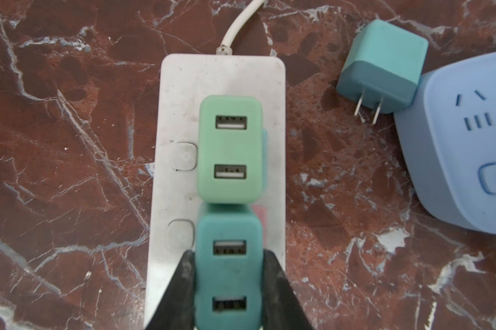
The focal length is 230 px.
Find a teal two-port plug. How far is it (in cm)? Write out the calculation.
Pixel: (230, 120)
Endpoints: (198, 149), (263, 150)
Size in the image = sqrt((263 - 198)**2 + (150 - 149)**2) = 65 px
Real size ~ 2.6 cm
Depth = focal length * real size / size in the image = 230 * 2.6 / 65 = 9.2 cm
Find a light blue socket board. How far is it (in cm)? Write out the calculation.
Pixel: (477, 127)
Endpoints: (475, 57), (475, 229)
Size in the image = 229 - 57 = 172 px
Real size ~ 9.7 cm
Depth = focal length * real size / size in the image = 230 * 9.7 / 172 = 13.0 cm
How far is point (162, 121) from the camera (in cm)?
13.7
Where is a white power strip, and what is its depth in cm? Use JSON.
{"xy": [194, 76], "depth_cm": 14.1}
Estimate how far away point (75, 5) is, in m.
0.18
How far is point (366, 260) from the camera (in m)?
0.15
